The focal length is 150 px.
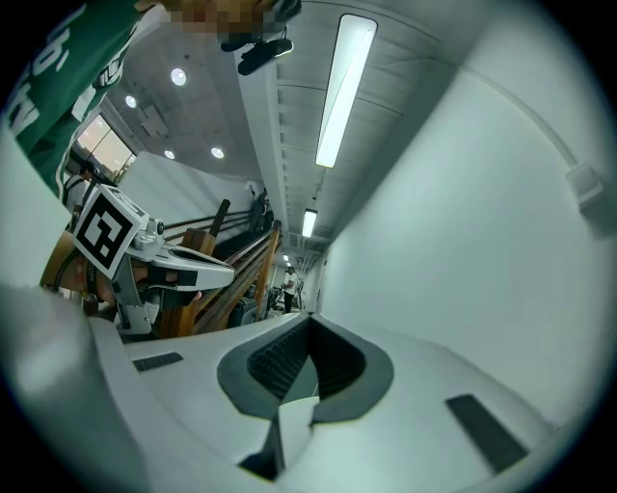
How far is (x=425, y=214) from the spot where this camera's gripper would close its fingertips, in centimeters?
84.7

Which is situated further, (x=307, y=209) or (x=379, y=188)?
(x=307, y=209)

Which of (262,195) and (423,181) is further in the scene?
(262,195)

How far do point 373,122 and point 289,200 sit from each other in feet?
6.254

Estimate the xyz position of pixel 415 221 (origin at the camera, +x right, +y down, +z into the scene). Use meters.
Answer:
(0.611, -0.127, 0.721)

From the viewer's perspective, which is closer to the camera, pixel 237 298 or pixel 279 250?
pixel 237 298

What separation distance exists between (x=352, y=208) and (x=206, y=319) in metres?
2.393

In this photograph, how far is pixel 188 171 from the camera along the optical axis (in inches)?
74.99

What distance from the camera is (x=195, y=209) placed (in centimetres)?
233.8

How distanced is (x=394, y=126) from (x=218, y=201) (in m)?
3.485

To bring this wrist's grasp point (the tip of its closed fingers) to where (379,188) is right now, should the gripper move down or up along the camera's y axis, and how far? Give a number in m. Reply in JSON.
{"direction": "up", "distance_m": 0.607}

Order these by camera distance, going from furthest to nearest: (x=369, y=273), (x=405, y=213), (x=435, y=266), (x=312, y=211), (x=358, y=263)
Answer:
(x=312, y=211) → (x=358, y=263) → (x=369, y=273) → (x=405, y=213) → (x=435, y=266)

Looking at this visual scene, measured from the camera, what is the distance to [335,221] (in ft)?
10.069

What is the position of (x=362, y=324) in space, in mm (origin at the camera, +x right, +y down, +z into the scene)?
(442, 677, 1074)

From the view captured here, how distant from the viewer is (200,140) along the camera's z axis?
5.801 ft

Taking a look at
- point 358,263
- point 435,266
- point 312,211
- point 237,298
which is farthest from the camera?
point 312,211

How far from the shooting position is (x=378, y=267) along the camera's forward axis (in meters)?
1.068

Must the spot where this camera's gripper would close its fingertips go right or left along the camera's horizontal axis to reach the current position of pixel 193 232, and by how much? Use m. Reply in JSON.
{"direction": "left", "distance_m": 0.766}

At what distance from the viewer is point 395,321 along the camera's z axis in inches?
27.19

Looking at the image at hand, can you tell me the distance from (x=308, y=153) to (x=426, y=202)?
141.3 centimetres

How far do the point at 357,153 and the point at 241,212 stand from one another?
338.6 centimetres

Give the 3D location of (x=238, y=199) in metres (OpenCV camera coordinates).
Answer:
(-1.973, -1.241, 3.742)

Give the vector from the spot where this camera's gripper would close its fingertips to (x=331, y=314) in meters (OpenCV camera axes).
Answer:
(0.351, 1.040, 1.988)

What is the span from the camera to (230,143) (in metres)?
1.930

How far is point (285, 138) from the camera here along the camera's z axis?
1.407m

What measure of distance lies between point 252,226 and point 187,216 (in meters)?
1.928

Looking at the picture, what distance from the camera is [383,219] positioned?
44.95 inches
